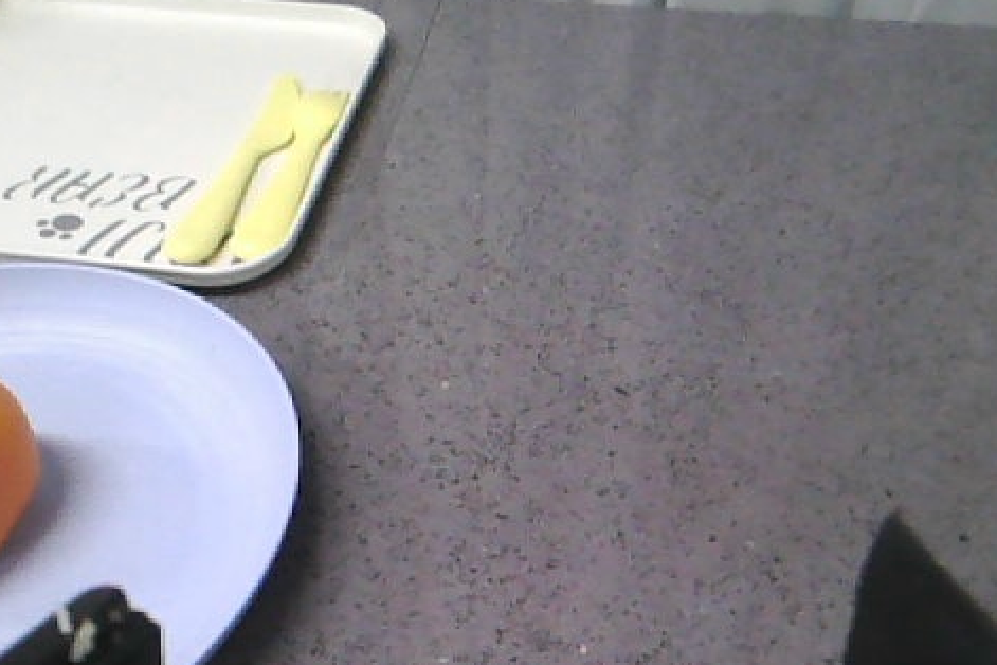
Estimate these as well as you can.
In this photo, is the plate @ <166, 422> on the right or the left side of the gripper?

left

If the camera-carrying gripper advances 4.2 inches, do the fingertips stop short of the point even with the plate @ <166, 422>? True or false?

True.

